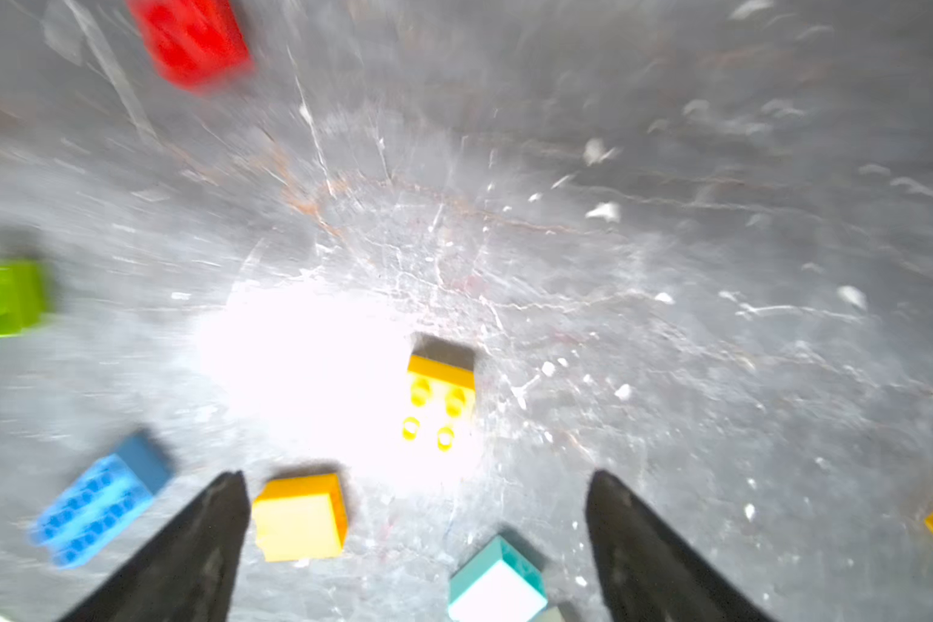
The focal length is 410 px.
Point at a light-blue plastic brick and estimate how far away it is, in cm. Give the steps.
Pixel: (110, 494)
Edges: (78, 478), (125, 527)
Size in the image = sqrt((125 - 78)^2 + (527 - 478)^2) = 68 px
Actual size ≈ 3.2 cm
Depth = focal length * actual size / size in the image = 410 * 3.2 / 68 = 19.3 cm
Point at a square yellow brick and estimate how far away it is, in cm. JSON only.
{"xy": [300, 514], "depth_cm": 20.3}
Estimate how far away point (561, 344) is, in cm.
19.3
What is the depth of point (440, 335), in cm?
19.7
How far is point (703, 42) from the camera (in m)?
0.17
